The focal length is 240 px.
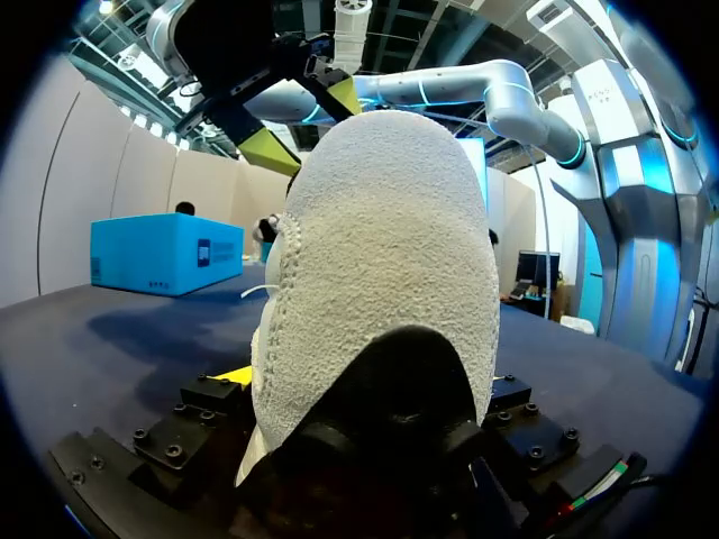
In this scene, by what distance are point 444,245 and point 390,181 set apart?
0.023 metres

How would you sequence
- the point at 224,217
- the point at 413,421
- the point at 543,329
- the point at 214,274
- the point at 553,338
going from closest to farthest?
the point at 413,421
the point at 553,338
the point at 543,329
the point at 214,274
the point at 224,217

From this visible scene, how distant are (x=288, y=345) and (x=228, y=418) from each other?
44mm

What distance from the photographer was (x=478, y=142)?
1.466 metres

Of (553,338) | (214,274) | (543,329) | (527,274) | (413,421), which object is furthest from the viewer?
(527,274)

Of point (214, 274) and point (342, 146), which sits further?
point (214, 274)

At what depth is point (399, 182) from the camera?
6.2 cm

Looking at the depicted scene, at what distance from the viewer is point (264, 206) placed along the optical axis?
96.51 inches

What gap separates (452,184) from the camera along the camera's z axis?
65mm

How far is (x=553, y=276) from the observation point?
1726 millimetres

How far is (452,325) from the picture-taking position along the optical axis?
0.191 feet

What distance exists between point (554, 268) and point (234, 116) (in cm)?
254.2

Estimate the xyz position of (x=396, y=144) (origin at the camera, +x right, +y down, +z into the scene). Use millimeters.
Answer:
(12, -40, 64)

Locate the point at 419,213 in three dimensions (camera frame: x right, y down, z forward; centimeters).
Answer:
(1.7, -1.7, 6.1)

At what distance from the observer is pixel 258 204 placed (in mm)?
2421

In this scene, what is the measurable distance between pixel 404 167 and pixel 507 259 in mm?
2719

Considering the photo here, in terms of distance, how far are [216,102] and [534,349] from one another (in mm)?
377

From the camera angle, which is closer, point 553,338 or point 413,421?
point 413,421

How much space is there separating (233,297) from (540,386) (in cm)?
43.8

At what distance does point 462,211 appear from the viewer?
0.065 metres

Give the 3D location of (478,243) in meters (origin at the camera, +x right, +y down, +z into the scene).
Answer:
(0.036, -0.010, 0.065)

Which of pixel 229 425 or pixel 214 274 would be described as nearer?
pixel 229 425

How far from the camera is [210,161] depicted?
80.12 inches
